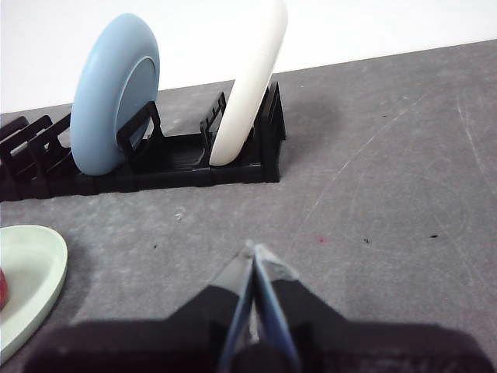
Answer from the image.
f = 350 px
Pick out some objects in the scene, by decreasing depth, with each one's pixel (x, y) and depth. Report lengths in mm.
1. black dish rack: [35, 163]; 435 mm
2. white plate: [33, 259]; 357 mm
3. blue plate: [120, 74]; 343 mm
4. white plate: [250, 85]; 306 mm
5. red object: [4, 290]; 295 mm

